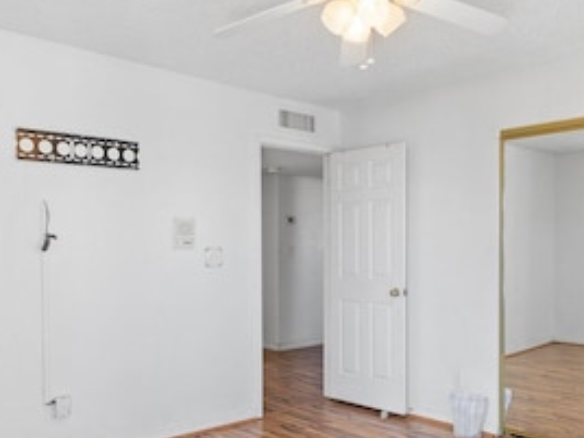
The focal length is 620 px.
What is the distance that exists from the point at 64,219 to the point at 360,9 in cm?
228

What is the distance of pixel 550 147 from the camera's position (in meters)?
4.21

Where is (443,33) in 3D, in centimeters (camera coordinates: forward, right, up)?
(359, 87, 105)

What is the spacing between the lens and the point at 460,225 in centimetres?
460

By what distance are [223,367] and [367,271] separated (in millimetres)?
1407

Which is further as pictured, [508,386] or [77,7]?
[508,386]

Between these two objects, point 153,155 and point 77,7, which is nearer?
point 77,7

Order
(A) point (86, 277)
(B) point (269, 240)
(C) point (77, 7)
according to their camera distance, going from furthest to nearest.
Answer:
1. (B) point (269, 240)
2. (A) point (86, 277)
3. (C) point (77, 7)

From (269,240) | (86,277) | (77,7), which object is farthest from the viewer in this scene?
(269,240)

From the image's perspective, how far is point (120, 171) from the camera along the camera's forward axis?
13.6ft

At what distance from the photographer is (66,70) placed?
394 cm

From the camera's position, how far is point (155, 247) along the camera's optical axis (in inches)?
169

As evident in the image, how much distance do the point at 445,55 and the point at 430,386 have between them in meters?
2.44

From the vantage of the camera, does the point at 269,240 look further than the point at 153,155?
Yes

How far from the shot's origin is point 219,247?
15.4 feet

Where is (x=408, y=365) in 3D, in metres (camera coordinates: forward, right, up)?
(4.84, 0.93, -1.17)

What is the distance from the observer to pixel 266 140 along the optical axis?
5.04m

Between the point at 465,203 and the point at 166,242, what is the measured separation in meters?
2.18

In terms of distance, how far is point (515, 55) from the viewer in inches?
157

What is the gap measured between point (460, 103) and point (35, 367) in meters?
3.39

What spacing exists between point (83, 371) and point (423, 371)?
2497mm

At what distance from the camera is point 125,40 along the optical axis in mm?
3819

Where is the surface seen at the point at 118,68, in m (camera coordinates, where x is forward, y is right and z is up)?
(4.17, -1.12, 0.96)
